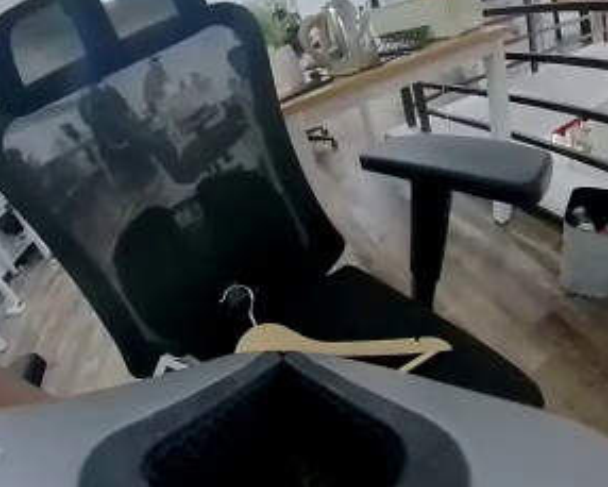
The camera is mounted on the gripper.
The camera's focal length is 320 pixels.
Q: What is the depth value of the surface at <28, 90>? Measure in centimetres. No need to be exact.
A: 36 cm
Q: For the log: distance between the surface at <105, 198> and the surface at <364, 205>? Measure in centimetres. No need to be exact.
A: 136 cm
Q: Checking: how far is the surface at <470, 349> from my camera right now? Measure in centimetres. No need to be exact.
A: 44 cm
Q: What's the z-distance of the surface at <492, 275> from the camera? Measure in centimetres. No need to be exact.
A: 106 cm
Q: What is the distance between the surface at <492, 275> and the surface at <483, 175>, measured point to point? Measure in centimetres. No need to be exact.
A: 94 cm
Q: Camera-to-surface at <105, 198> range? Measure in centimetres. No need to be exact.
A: 47 cm
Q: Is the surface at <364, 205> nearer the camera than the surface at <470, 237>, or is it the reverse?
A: the surface at <470, 237>
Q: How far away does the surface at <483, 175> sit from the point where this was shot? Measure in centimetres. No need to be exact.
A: 28 cm
